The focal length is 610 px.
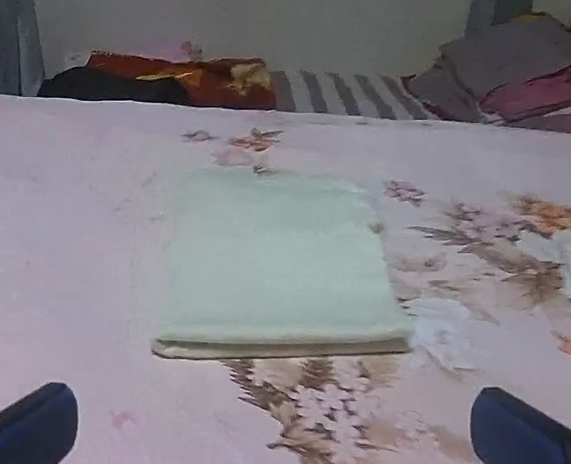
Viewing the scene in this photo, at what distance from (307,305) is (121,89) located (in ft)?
3.581

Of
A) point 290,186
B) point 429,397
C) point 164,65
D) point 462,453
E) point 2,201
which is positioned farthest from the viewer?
point 164,65

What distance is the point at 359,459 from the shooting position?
32.5 cm

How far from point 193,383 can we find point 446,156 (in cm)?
51.0

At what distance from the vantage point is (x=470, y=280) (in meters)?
0.504

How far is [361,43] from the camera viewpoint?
2.166 metres

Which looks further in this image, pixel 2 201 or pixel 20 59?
pixel 20 59

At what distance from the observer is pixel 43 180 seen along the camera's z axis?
611 millimetres

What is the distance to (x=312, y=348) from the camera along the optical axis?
0.411 m

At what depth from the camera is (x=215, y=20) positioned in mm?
2089

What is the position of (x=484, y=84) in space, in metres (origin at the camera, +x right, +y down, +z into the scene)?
(0.605, -0.451, 1.738)

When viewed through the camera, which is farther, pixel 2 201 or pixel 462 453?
pixel 2 201

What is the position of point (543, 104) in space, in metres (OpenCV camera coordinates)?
(0.746, -0.371, 1.613)

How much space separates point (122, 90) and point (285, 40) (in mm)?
930

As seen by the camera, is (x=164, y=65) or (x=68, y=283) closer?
(x=68, y=283)

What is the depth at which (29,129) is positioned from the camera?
736 mm

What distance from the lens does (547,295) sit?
490 mm

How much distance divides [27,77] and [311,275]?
1.852m

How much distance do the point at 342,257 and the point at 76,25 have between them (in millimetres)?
1884

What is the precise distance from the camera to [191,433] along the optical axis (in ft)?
1.094

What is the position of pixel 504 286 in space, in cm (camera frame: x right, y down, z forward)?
(19.1, 4.6, 50.1)

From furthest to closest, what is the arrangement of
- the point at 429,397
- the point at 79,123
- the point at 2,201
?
the point at 79,123, the point at 2,201, the point at 429,397

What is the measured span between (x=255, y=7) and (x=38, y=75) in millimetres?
827
